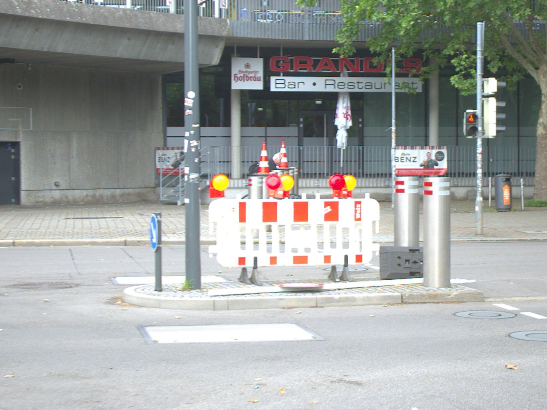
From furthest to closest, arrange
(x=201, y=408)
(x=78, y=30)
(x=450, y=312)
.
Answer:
(x=78, y=30)
(x=450, y=312)
(x=201, y=408)

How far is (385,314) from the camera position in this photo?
1267 cm

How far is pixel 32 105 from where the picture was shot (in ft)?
129

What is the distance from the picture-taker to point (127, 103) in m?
41.9

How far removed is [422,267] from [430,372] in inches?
215

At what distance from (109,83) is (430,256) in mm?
28264

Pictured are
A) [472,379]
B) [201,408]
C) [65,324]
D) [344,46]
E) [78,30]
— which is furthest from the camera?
[344,46]

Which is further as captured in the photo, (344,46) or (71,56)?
(344,46)

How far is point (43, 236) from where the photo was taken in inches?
996

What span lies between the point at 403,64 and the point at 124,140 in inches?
429

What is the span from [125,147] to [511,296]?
29.2 meters

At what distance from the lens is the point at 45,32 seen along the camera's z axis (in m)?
34.8

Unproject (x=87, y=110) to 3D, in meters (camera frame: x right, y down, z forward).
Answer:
(-6.46, -3.26, 40.74)

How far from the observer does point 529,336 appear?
11.2 m

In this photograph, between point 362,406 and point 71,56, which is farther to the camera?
point 71,56

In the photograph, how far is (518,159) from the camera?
45.7 metres

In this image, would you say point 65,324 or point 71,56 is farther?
point 71,56

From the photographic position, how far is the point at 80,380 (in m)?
8.63

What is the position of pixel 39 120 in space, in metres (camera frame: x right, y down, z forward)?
(-7.86, -2.83, 39.49)

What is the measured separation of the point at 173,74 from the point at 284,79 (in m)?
4.70

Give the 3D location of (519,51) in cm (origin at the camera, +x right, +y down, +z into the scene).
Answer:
(732, -455, 3479)

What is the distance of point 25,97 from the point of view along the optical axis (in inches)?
1539

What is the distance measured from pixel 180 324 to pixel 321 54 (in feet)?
103
